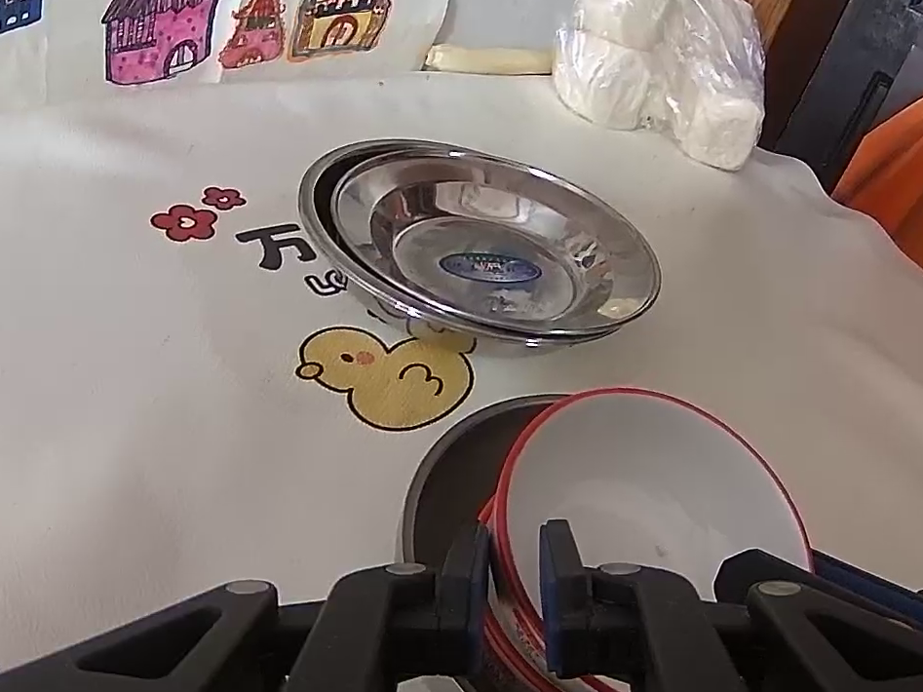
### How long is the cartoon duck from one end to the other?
71 millimetres

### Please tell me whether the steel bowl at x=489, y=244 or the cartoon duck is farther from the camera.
the steel bowl

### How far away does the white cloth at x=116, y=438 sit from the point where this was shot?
215 millimetres

